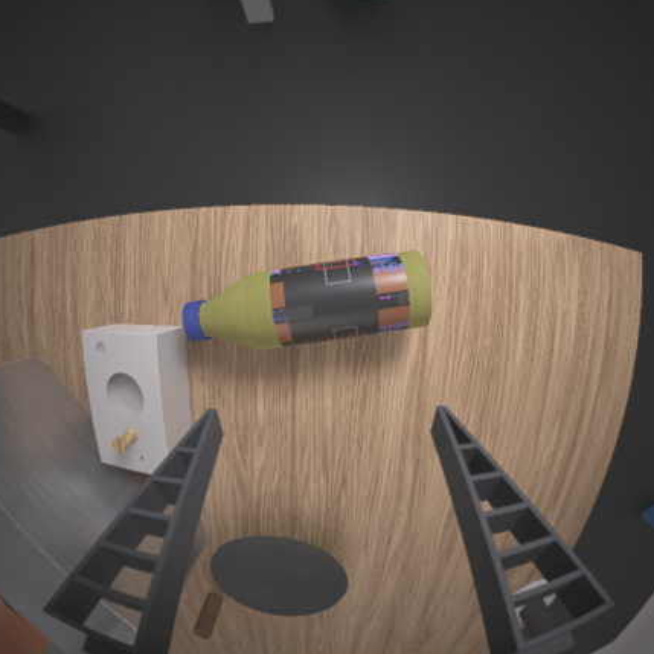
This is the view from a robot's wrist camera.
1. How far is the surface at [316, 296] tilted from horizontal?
11 deg
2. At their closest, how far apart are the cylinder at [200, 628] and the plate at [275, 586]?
3.8 cm
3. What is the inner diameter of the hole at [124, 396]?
3.8 cm
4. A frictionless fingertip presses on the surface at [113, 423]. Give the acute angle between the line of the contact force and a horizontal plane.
89 deg
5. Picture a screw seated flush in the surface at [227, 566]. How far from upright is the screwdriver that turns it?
32 deg
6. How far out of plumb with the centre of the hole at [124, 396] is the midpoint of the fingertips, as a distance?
15.9 cm
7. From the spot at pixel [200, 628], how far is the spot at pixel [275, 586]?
10.8 cm
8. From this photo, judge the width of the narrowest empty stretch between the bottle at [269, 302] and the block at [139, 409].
1.9 cm
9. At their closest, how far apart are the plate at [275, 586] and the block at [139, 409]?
9.3 cm
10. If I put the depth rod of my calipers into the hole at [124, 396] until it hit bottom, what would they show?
1.4 cm
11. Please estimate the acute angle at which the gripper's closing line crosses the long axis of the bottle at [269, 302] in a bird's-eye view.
7 deg
